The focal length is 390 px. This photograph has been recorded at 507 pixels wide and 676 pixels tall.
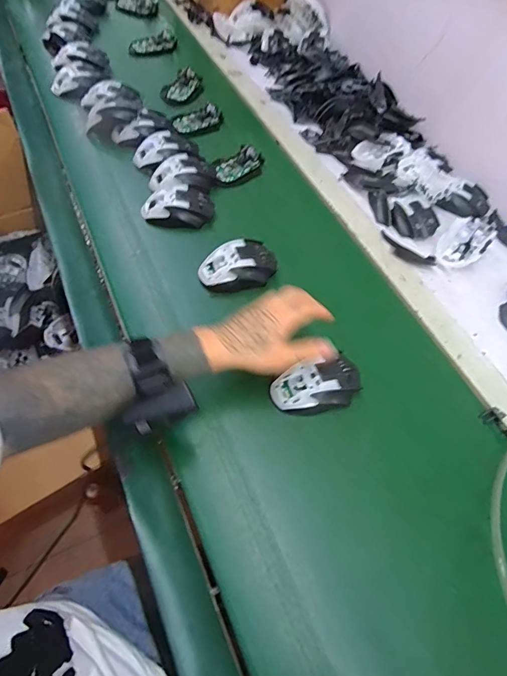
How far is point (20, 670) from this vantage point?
253mm

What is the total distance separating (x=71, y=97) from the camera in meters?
0.809

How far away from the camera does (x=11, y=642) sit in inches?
10.06

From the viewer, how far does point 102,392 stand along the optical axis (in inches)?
14.37

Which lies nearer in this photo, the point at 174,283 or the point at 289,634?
the point at 289,634

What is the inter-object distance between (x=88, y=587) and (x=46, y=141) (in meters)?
0.747

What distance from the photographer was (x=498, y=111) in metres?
0.685

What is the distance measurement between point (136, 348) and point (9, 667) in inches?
9.82

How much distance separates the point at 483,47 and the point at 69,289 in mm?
784

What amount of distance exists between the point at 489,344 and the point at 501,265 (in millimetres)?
166

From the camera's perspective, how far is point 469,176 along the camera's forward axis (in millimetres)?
766

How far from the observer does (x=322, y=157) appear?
779mm

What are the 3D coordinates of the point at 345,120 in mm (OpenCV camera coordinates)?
(191, -451, 816)

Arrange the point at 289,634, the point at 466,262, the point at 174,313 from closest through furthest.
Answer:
the point at 289,634, the point at 174,313, the point at 466,262

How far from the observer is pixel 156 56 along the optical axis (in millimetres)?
933

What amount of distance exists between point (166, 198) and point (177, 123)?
248mm

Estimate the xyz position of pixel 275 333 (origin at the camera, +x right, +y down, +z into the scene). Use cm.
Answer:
(2.4, -0.5, 43.9)

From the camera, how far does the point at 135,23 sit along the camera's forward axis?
3.367 feet

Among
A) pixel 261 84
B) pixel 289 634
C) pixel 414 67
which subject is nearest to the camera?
pixel 289 634

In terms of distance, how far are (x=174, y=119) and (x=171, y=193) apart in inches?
10.02

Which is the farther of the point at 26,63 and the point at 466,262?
the point at 26,63

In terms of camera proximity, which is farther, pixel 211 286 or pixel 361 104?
pixel 361 104

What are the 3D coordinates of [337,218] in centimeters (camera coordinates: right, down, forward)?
(14.7, -20.9, 68.6)
